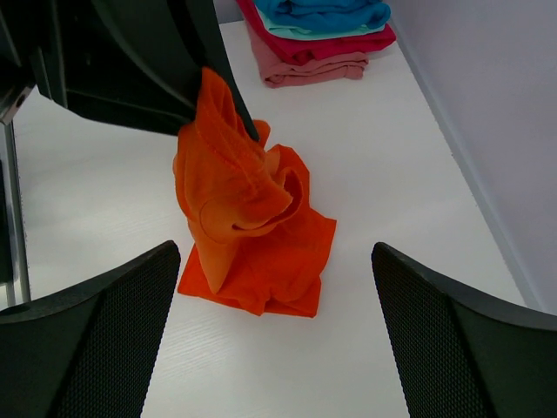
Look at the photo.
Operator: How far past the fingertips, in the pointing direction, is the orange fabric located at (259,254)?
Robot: Approx. 7.3 inches.
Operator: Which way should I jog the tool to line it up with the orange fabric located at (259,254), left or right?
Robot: Left, I think.
